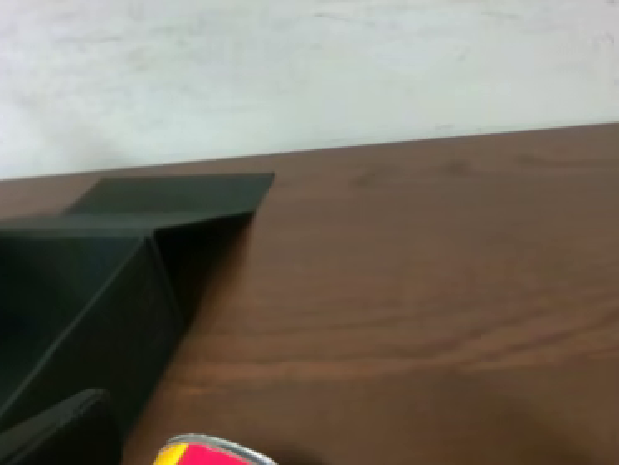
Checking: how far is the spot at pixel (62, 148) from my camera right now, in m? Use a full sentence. Relative to the camera, the spot at pixel (62, 148) sits at a depth of 0.650 m.
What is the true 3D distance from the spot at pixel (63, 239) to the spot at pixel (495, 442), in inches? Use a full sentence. Going straight from the spot at pixel (63, 239) to the spot at pixel (495, 442) covers 11.5 in.
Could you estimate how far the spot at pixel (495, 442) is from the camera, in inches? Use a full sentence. The range from the camera to the spot at pixel (495, 442) is 10.4 in.
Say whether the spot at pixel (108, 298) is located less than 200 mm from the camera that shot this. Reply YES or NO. NO
